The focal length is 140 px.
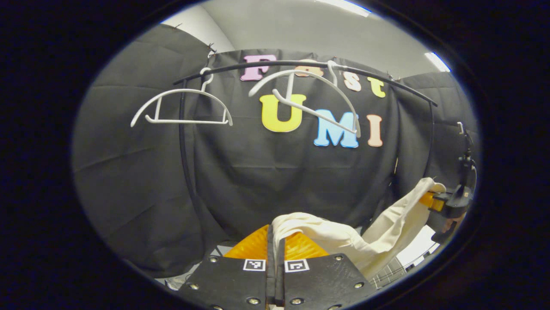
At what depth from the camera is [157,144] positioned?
1.893 ft

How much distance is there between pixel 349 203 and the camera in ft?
3.399

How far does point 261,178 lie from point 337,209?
74.3 centimetres

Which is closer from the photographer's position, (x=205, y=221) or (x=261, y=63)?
(x=261, y=63)

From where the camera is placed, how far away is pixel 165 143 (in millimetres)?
642

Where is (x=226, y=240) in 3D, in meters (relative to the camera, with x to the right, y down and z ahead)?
(-0.520, 1.027, 1.183)

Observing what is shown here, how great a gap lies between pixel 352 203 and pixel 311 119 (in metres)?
0.915

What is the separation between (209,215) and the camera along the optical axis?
3.317 ft

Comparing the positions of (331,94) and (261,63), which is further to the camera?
(331,94)

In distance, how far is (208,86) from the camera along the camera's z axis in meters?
0.853

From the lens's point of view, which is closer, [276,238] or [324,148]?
[276,238]

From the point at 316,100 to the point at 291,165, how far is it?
555 mm

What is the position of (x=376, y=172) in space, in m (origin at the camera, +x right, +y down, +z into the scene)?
(0.908, 0.154, 0.971)

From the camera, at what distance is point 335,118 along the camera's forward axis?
882 millimetres

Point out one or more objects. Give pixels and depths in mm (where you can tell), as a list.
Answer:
- curved dark metal rail (300,63): 256 mm
- cream fabric garment (343,241)

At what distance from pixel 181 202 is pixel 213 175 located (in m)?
0.343

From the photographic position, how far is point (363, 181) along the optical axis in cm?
99.4

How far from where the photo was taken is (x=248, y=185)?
98.8 centimetres
